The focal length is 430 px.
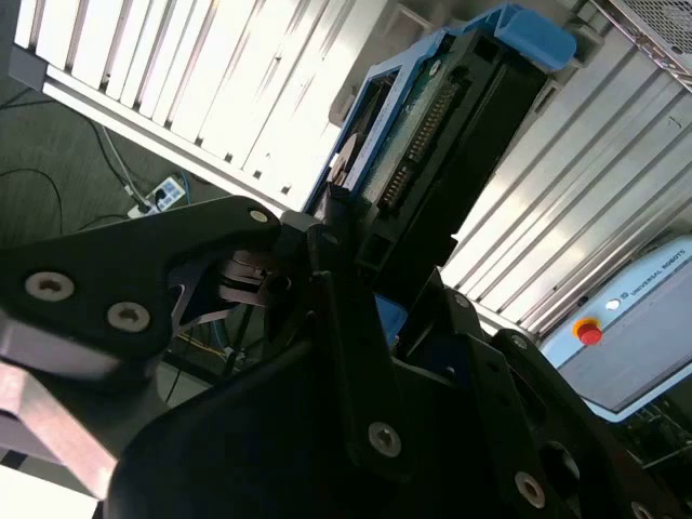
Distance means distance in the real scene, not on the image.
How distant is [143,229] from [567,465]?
0.335ft

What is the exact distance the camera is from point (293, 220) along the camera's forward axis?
0.397ft

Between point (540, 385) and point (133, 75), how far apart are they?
53.4 cm

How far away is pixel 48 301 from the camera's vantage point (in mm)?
64

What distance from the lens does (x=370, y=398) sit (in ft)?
0.23

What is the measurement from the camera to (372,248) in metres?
0.12

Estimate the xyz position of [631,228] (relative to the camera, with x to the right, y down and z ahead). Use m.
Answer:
(0.379, -0.038, 0.559)

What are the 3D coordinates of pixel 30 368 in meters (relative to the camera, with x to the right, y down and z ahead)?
(-0.047, 0.017, 0.064)

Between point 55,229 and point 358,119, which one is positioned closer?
point 358,119

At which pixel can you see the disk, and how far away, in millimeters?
[433, 129], 119 millimeters

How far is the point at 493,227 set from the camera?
1.864ft

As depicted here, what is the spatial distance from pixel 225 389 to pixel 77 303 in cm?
2.7

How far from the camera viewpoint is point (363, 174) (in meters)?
0.16

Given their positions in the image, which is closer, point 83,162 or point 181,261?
point 181,261

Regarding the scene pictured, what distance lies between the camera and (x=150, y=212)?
59.09 inches

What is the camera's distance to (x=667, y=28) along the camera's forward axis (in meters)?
0.35

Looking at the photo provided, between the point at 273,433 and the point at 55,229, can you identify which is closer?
the point at 273,433

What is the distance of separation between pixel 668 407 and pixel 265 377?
91.96 inches
